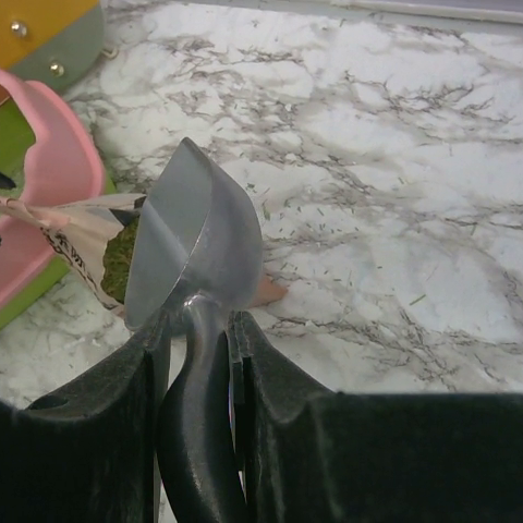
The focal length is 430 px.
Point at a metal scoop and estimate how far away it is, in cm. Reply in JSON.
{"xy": [195, 269], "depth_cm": 15.8}
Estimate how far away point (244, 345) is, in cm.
10.7
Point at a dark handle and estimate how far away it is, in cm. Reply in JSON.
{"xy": [198, 467], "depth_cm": 9.2}
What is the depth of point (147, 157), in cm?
61.1
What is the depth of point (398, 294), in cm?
44.5
